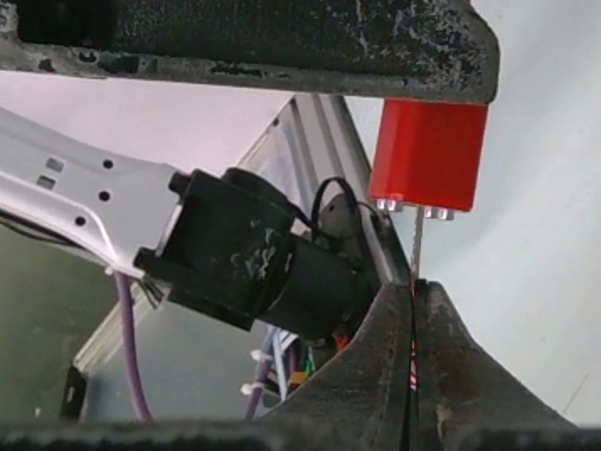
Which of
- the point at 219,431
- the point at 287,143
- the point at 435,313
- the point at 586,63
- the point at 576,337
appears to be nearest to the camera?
the point at 219,431

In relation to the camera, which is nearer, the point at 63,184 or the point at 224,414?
the point at 63,184

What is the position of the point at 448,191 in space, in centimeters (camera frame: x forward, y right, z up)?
(13.3, 2.8, 0.6)

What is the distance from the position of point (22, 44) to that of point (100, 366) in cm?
81.3

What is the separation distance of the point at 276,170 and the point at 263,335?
18.0 cm

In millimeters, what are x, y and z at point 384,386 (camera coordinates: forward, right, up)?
(90, 11, -20)

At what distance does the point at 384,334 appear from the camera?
0.360 ft

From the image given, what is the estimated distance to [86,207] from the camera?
422 mm

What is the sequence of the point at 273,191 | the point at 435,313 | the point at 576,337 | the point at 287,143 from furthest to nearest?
the point at 287,143, the point at 273,191, the point at 576,337, the point at 435,313

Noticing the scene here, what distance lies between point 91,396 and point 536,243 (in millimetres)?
623

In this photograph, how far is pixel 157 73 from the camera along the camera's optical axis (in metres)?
0.115

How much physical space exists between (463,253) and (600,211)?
0.099 meters

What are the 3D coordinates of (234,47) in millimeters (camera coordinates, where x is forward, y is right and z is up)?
(122, -10, 29)

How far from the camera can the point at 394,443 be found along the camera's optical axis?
0.070 metres

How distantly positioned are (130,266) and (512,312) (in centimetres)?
21.4

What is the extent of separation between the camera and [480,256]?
0.429 metres

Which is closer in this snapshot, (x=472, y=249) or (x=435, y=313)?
(x=435, y=313)

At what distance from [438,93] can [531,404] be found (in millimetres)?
61

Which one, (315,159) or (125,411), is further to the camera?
(125,411)

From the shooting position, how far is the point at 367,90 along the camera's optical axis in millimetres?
124

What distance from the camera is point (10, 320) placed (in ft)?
7.015

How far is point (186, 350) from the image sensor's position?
2.354 ft

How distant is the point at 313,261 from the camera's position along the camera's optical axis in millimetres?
476
